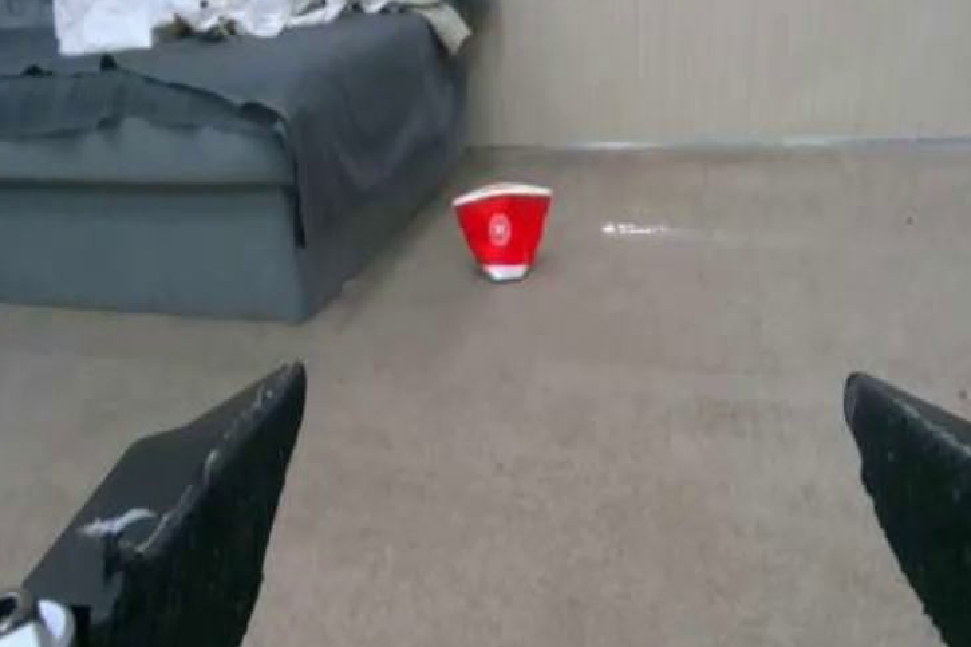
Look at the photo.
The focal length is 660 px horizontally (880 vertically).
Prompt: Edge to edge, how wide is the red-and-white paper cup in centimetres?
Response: 12.2 cm

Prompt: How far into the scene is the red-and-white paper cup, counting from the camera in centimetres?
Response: 99.5 cm

